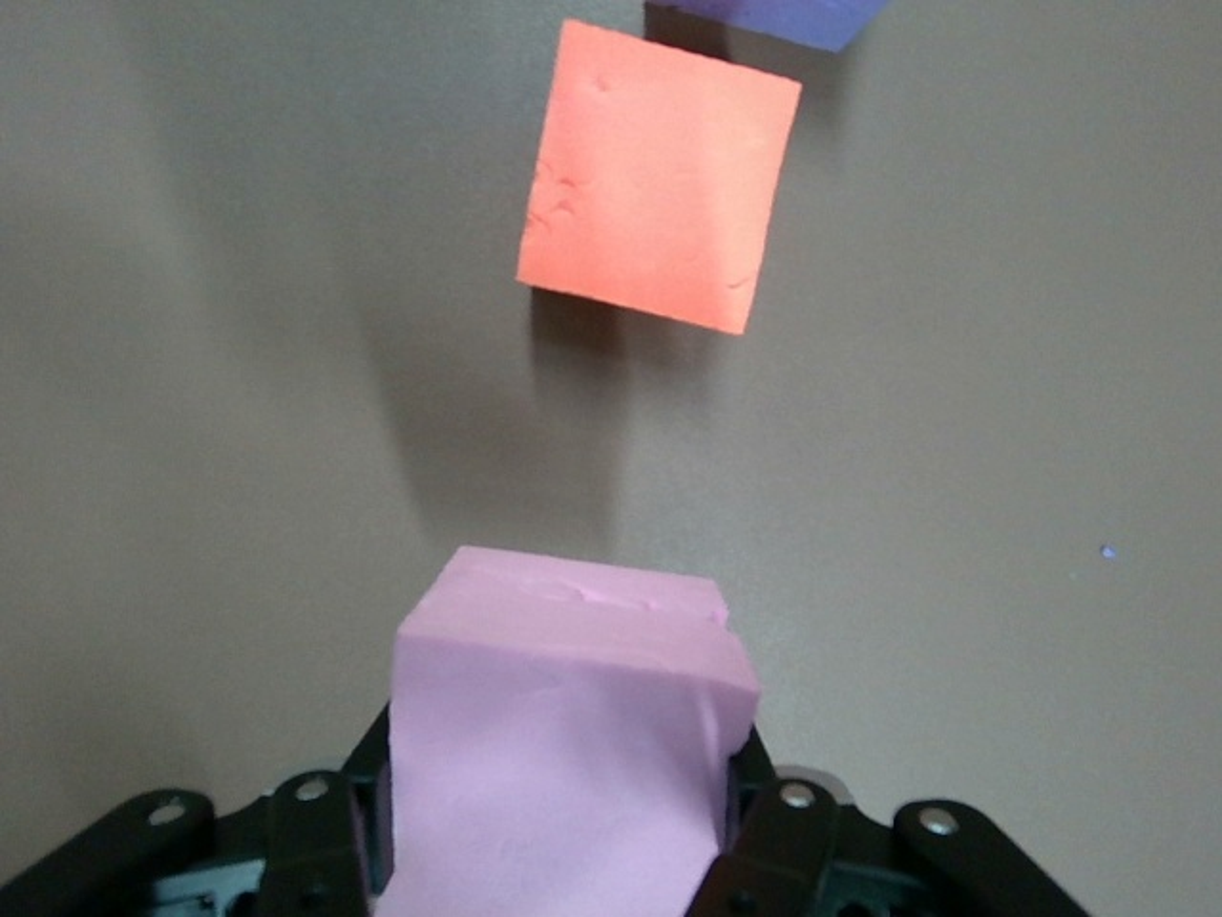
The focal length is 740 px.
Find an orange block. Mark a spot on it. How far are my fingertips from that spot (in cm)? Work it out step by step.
Where the fingertips would meet: pixel (570, 746), depth ≈ 16.4 cm
Orange block: pixel (659, 172), depth ≈ 18.1 cm
Forward = object depth - fingertip depth = 18.1 - 16.4 = 1.7 cm
Right of the fingertips ≈ 2.1 cm
Down from the fingertips ≈ -13.4 cm
Straight-line distance = √(forward² + right² + down²) = √(1.7² + 2.1² + (-13.4)²) = 13.7 cm
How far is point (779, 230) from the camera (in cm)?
24.1
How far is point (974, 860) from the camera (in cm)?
9.7
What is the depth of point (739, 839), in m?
0.101
